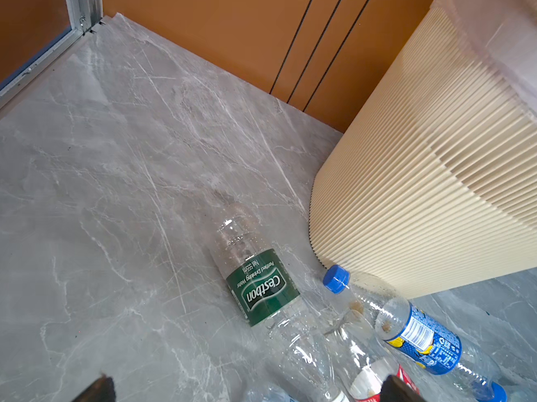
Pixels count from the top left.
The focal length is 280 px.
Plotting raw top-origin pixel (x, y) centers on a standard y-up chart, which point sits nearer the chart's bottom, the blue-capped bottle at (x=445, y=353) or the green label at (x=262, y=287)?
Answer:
The green label
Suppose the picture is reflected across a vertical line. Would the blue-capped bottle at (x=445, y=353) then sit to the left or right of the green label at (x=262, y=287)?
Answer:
Left
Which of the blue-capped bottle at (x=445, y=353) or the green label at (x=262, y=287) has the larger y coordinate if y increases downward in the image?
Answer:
The blue-capped bottle
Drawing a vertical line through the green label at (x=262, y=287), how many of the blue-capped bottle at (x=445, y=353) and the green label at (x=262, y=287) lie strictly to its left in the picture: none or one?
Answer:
None
